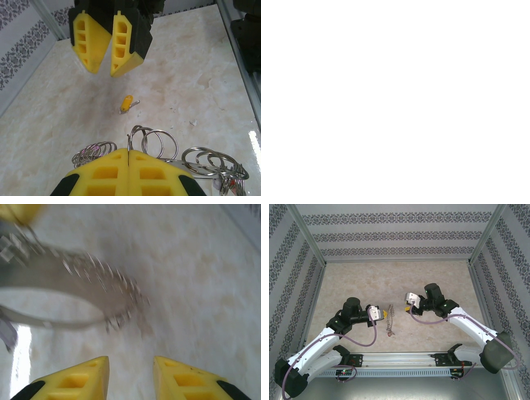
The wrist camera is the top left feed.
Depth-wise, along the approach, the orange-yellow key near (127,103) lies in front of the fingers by 276 millimeters.
